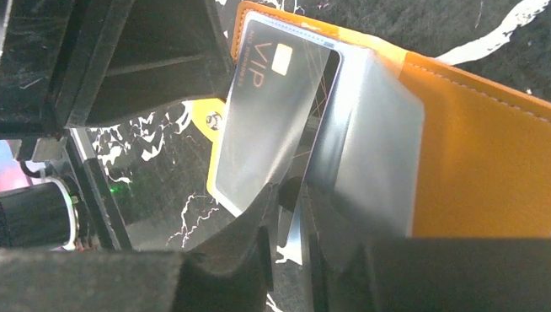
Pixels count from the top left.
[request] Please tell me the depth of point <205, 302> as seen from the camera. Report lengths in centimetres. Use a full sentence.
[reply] The distance between the lens and point <205, 302> is 4.8 centimetres.
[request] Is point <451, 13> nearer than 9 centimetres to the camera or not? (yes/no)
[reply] No.
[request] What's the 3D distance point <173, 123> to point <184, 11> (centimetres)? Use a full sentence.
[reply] A straight line from point <173, 123> to point <184, 11> would be 11.8 centimetres long.
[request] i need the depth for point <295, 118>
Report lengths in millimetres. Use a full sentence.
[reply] In this image, the depth of point <295, 118> is roughly 143 millimetres.
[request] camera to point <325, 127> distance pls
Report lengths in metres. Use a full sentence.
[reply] The camera sees point <325, 127> at a depth of 0.132 metres.
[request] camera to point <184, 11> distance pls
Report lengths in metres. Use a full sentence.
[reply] In this image, the depth of point <184, 11> is roughly 0.119 metres.
